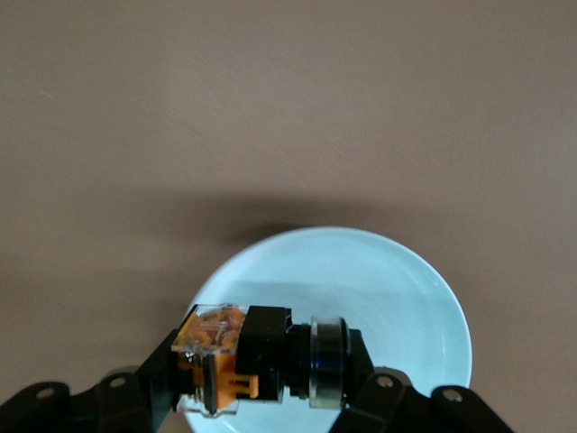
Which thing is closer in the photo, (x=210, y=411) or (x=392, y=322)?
(x=210, y=411)

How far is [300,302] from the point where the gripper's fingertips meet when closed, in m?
0.062

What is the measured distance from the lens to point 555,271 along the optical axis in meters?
0.227

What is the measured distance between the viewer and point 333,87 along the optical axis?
20.8 cm

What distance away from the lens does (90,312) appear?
225 mm

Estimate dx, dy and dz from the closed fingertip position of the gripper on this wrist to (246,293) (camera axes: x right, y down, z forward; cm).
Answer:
(-1.7, -1.2, 5.7)

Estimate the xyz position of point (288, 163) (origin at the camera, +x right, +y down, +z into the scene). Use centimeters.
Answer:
(-0.1, -3.3, 21.4)

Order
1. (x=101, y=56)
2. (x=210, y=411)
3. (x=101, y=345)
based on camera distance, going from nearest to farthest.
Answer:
(x=210, y=411) → (x=101, y=56) → (x=101, y=345)

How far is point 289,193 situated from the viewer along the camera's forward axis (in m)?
0.216

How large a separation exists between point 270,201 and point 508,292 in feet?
0.553

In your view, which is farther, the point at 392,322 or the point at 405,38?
the point at 392,322

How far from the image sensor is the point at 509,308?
9.07 inches

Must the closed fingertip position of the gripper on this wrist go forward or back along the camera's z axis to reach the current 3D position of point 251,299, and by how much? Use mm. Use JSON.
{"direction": "forward", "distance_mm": 59}

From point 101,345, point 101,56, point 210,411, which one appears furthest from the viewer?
point 101,345

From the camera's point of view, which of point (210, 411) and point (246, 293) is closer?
point (210, 411)

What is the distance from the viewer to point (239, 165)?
21.3cm

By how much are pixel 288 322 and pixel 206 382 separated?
0.038m

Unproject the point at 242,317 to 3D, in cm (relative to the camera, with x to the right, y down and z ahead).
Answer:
(-2.0, 4.1, 14.2)

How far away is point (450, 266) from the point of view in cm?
22.5

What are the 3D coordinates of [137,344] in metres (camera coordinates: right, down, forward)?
(-0.101, 0.083, 0.229)

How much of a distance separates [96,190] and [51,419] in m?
0.149

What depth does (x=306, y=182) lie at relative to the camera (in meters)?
0.215

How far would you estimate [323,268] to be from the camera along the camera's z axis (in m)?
0.218

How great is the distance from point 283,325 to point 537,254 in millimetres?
187

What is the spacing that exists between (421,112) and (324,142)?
6.2cm

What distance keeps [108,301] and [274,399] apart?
0.489 feet

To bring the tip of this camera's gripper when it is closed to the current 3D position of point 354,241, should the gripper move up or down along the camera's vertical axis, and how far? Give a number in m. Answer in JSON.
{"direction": "up", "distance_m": 0.046}
